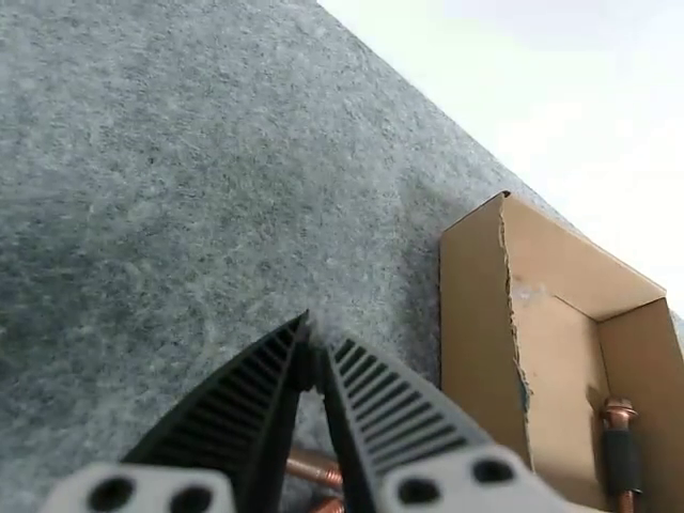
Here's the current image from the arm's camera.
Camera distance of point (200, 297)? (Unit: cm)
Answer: 18.9 cm
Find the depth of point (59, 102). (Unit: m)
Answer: 0.193 m
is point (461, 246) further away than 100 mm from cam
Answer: yep
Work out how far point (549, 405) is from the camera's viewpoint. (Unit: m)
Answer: 0.280 m
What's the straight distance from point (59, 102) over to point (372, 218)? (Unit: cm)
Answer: 15.6 cm
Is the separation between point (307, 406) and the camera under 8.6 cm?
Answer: nope
